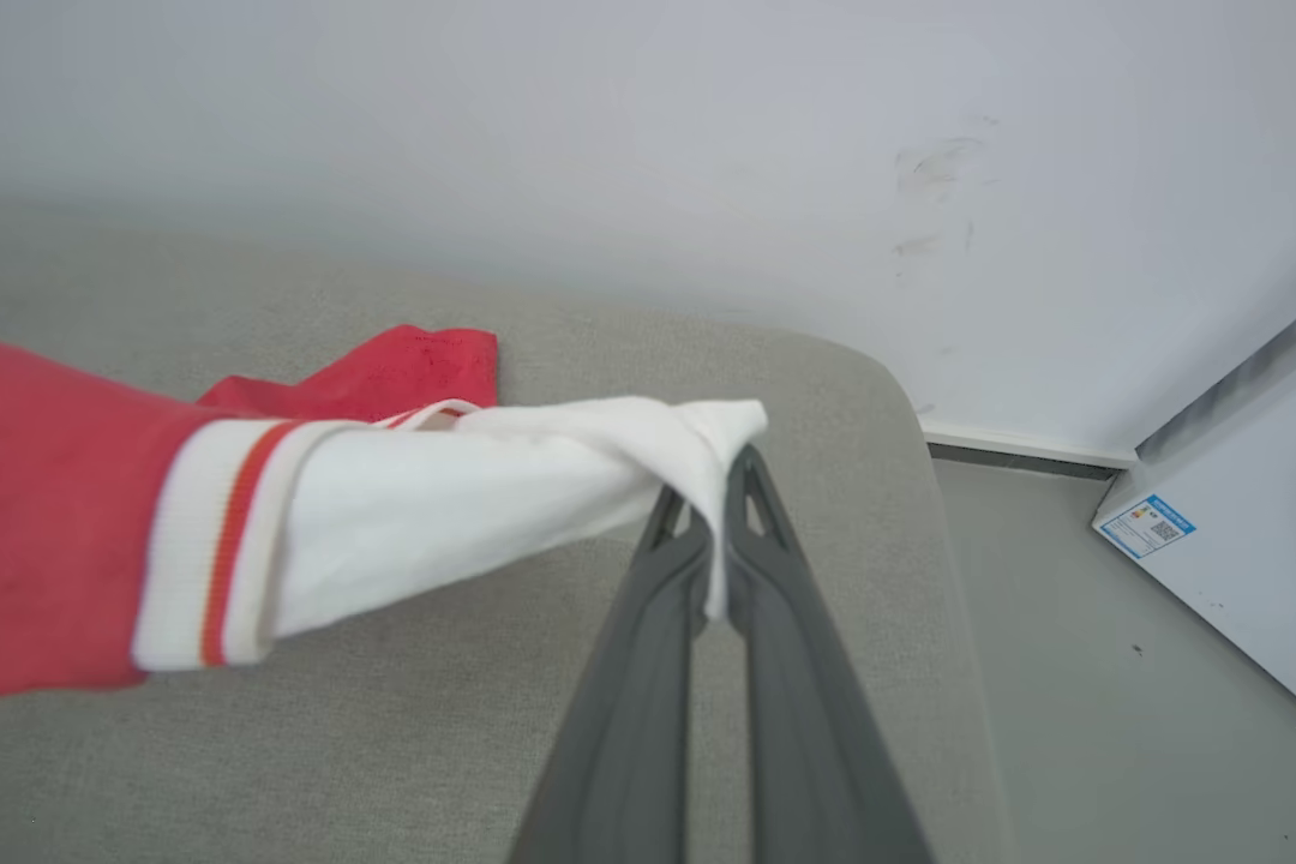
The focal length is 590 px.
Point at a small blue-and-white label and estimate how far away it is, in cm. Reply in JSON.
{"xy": [1147, 526], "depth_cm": 83.2}
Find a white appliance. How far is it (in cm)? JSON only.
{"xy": [1222, 511], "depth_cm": 74.4}
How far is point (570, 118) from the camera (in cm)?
53.9
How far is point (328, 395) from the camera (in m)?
0.386
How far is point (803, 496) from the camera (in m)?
0.425
